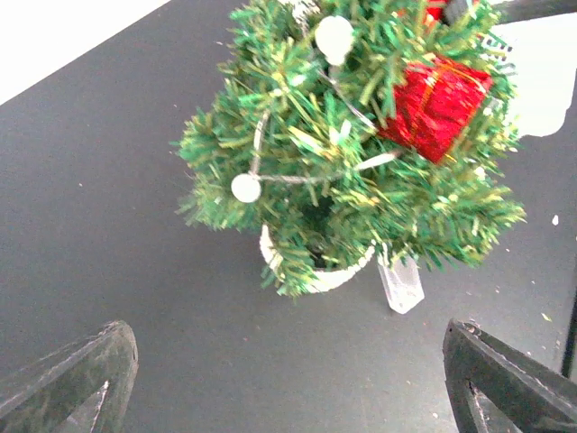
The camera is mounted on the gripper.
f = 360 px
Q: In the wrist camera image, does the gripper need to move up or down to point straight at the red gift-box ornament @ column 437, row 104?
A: Up
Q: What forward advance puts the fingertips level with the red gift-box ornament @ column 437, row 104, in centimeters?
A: 8.4 cm
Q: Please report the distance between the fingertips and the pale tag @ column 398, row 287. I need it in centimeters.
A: 29.5 cm
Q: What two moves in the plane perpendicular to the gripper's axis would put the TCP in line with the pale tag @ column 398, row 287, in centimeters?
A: Right: 10.9 cm; down: 15.0 cm
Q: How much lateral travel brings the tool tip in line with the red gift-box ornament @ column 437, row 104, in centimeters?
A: Right: 6.0 cm
